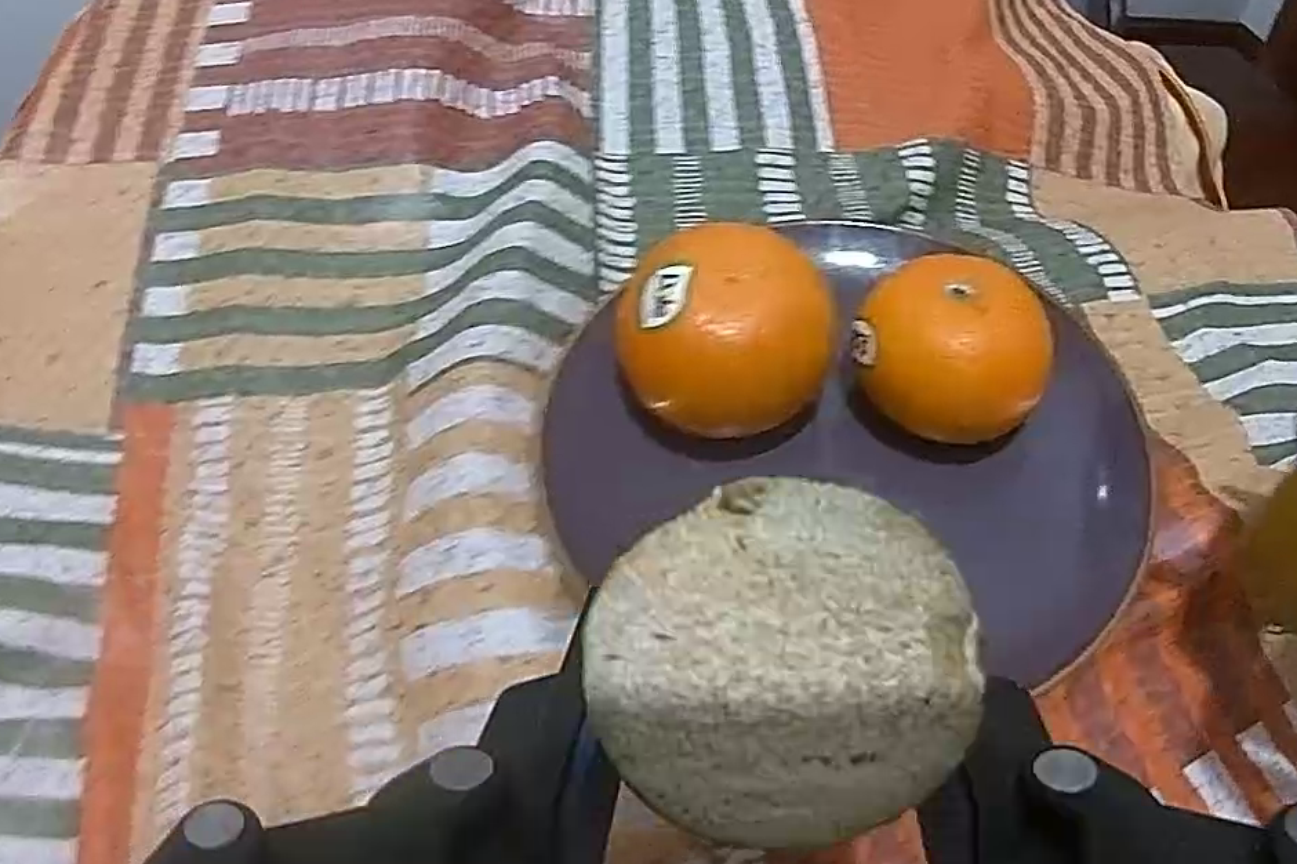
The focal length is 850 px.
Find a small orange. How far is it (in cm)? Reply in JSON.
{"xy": [723, 322], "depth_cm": 23.6}
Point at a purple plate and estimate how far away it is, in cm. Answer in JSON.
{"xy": [1045, 515], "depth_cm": 25.2}
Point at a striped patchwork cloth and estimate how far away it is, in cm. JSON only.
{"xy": [186, 508], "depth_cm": 23.1}
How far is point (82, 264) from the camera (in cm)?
24.8
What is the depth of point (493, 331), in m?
0.260
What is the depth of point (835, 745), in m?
0.075
